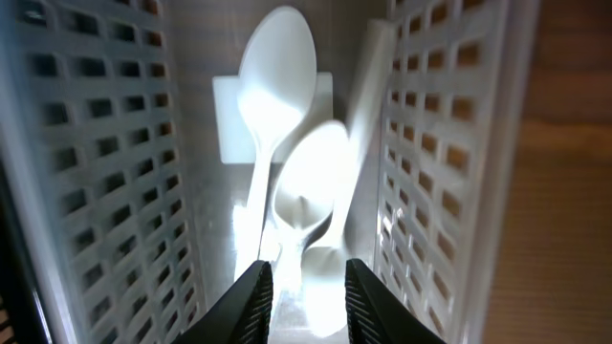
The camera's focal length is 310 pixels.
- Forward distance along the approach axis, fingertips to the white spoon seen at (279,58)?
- Around 83 mm to go.
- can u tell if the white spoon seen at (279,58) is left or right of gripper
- My answer: left.
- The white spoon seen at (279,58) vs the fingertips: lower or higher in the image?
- The white spoon seen at (279,58) is higher in the image.
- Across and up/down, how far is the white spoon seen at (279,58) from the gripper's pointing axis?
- It's 11 mm to the left and 58 mm up in the gripper's frame.
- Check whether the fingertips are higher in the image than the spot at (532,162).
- No.
